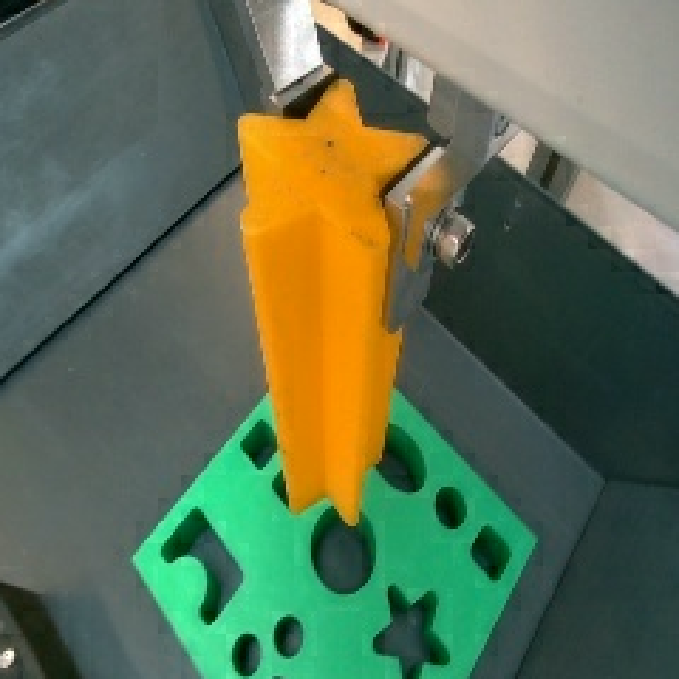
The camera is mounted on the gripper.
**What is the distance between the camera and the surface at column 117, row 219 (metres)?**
0.496 m

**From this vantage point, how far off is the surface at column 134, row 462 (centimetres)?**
42.1 cm

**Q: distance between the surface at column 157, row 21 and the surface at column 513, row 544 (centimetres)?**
55.9 cm

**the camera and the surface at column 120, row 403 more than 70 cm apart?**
nope

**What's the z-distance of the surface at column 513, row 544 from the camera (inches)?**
13.9 in

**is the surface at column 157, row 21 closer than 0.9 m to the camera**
yep

